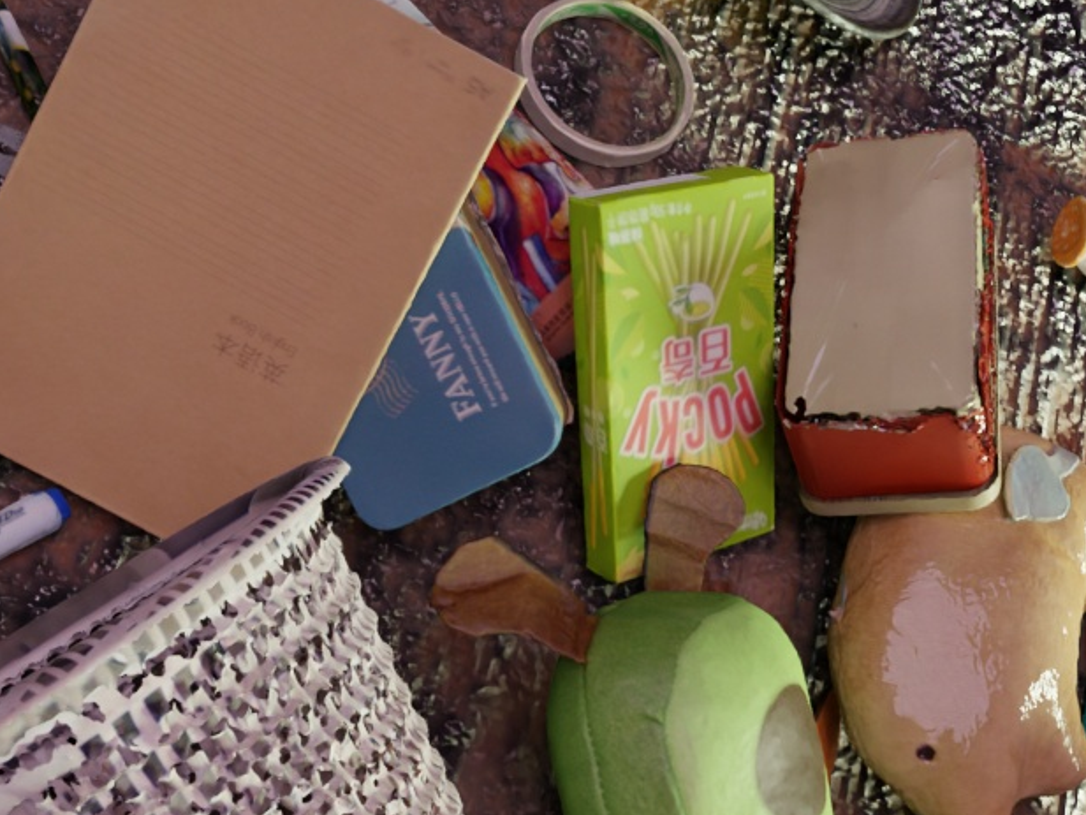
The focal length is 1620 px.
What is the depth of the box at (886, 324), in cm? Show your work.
Opposite edges: (881, 138), (888, 515)
Real size ≈ 16.0 cm
Apparent size = √((888 - 881)² + (515 - 138)²) = 377 px
Distance from the camera = focal length × real size / apparent size = 1620 × 16.0 / 377 = 68.8 cm
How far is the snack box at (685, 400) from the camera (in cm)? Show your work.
Opposite edges: (614, 186), (630, 582)
Real size ≈ 15.9 cm
Apparent size = √((630 - 614)² + (582 - 186)²) = 396 px
Distance from the camera = focal length × real size / apparent size = 1620 × 15.9 / 396 = 65.0 cm
